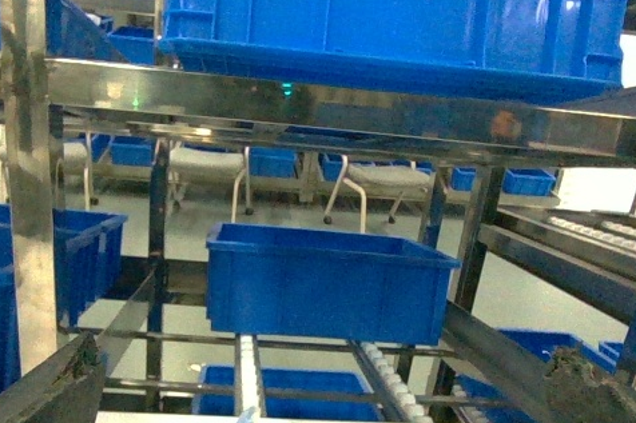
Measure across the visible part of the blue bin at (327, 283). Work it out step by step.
Physical size ≈ 44.7 cm
Opposite edges: (207, 276), (445, 291)
Apparent size = sqrt((445 - 207)^2 + (291 - 276)^2) = 238 px
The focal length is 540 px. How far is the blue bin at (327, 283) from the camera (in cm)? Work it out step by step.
Depth = focal length * physical size / apparent size = 540 * 44.7 / 238 = 101.4 cm
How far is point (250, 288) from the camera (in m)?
0.989
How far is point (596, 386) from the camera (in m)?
0.087
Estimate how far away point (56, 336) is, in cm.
52.6
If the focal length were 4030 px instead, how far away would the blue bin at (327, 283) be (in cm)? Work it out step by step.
Depth = focal length * physical size / apparent size = 4030 * 44.7 / 238 = 756.9 cm
